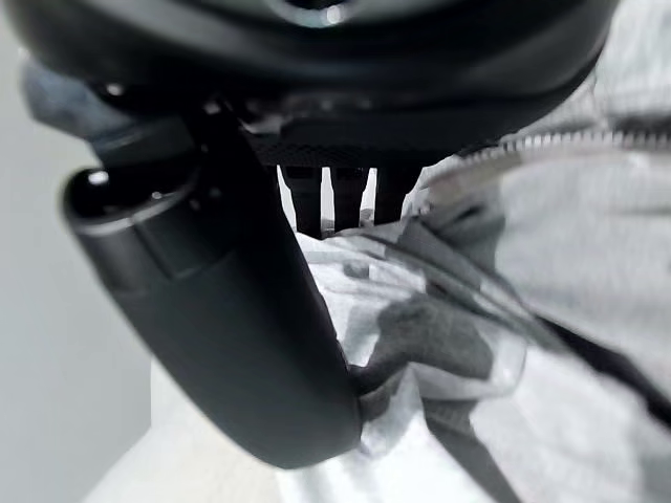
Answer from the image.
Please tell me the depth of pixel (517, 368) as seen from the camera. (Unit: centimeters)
about 8.6 centimeters
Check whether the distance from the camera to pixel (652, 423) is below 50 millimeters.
no
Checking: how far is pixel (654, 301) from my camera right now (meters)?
about 0.077 meters
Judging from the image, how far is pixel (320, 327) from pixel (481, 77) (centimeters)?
about 5.6 centimeters
